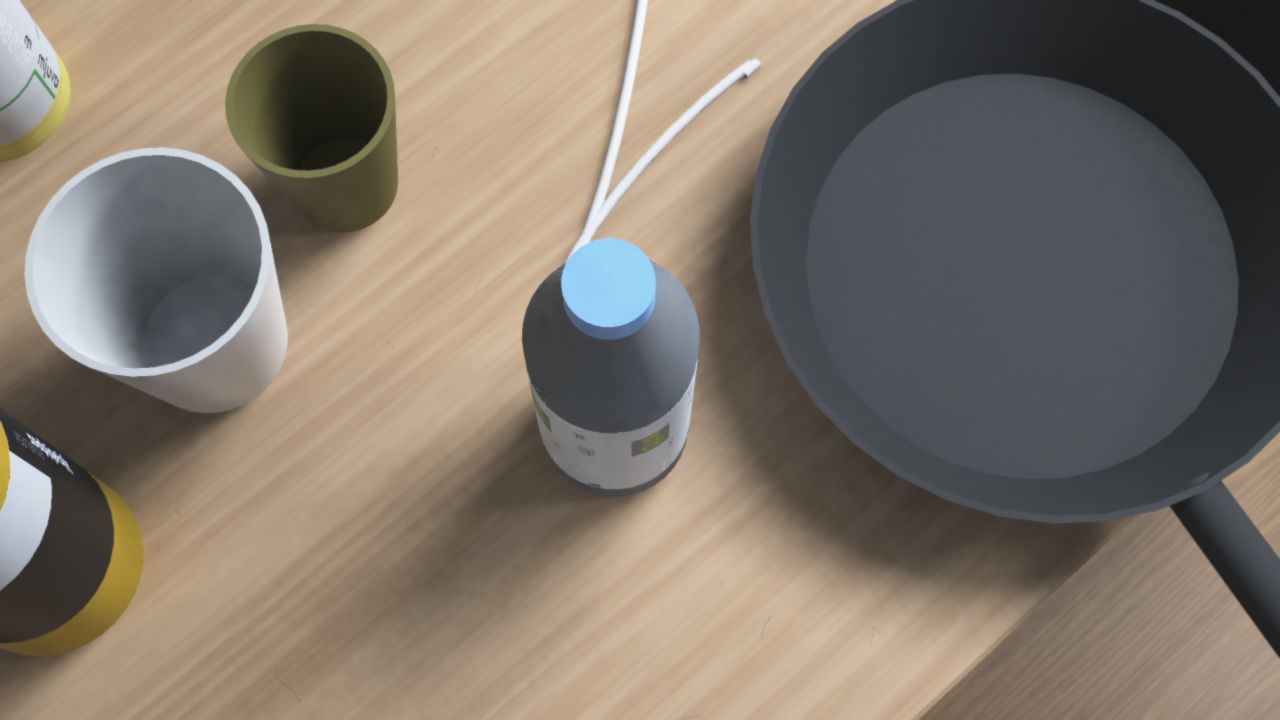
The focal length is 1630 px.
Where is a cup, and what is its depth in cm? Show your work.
Location: (319, 123)
Endpoints: (257, 44), (396, 192)
Size in the image = √((396 - 257)² + (192 - 44)²) = 203 px
True size ≈ 8.6 cm
Depth = focal length × true size / size in the image = 1630 × 8.6 / 203 = 69.1 cm
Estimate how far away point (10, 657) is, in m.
0.655
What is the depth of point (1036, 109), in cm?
72.5
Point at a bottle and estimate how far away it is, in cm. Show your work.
Location: (612, 368)
Endpoints: (530, 383), (697, 351)
Size in the image = √((697 - 530)² + (383 - 351)²) = 170 px
True size ≈ 5.9 cm
Depth = focal length × true size / size in the image = 1630 × 5.9 / 170 = 56.6 cm
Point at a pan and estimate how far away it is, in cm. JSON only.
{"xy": [1037, 262], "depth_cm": 70.3}
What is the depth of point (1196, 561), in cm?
135.6
